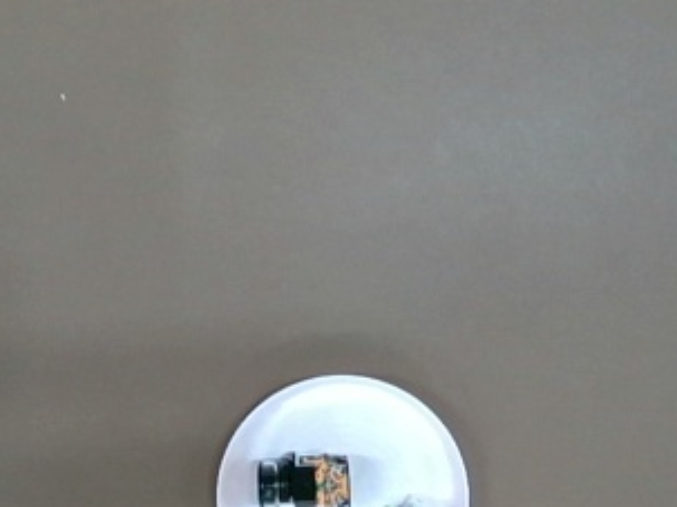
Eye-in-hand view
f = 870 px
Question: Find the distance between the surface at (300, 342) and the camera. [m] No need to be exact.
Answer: That's 0.64 m.

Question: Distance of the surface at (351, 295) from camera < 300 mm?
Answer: No

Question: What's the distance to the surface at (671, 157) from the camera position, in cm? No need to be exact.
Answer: Depth: 63 cm.

